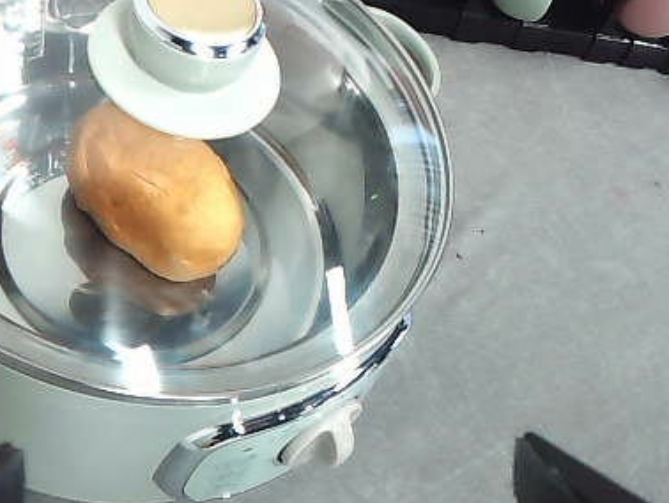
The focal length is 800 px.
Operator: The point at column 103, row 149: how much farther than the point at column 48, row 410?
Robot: About 8.2 centimeters.
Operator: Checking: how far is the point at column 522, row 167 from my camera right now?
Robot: About 58.2 centimeters.
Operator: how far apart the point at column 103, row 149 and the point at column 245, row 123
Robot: About 8.8 centimeters.
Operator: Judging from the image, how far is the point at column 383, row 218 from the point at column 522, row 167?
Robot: About 24.3 centimeters.
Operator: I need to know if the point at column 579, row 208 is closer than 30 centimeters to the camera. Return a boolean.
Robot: False
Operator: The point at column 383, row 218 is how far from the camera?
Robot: About 37.0 centimeters.
